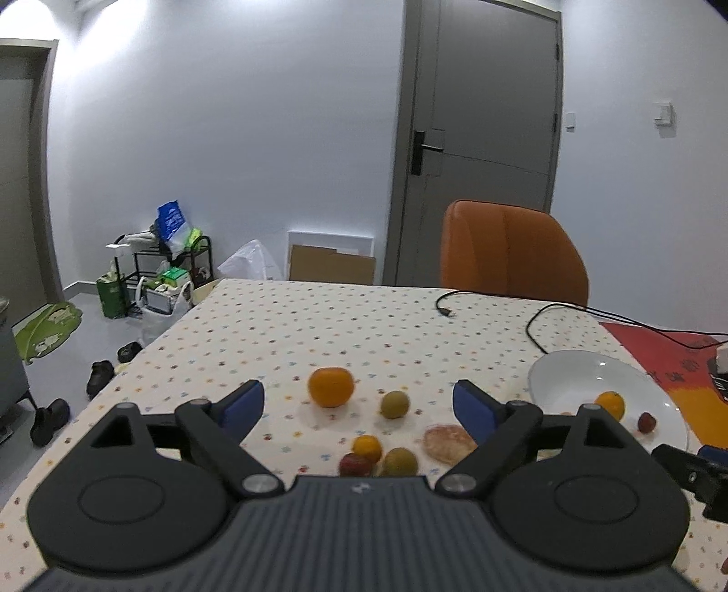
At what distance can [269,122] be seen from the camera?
1.550m

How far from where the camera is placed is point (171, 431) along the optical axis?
84 millimetres

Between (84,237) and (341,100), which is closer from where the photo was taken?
(341,100)

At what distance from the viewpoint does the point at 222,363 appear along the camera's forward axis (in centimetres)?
35.7

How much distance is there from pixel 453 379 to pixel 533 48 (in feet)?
6.315

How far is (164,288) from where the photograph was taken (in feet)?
4.975

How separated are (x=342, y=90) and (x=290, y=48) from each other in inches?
15.37

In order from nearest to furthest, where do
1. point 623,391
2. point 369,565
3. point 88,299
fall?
point 369,565
point 623,391
point 88,299

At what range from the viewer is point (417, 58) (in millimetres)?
1371

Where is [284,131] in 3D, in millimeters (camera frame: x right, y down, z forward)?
(-394, -895, 1567)

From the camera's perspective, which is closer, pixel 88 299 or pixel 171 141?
pixel 171 141

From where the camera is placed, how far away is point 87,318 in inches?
69.65

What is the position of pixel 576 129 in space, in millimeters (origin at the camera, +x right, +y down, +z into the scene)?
(1082, -874, 1270)

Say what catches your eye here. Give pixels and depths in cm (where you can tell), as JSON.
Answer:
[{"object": "red fruit", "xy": [355, 466], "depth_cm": 22.5}, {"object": "black cable", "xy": [527, 329]}, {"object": "greenish fruit", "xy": [395, 404], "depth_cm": 29.7}, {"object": "dotted cloth", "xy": [291, 328], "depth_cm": 44.4}, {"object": "small orange fruit", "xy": [367, 447], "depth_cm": 24.3}]

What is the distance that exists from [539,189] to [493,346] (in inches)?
61.71

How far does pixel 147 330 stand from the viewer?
5.039ft

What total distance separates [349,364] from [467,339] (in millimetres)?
174

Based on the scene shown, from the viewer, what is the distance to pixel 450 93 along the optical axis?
1.437 m
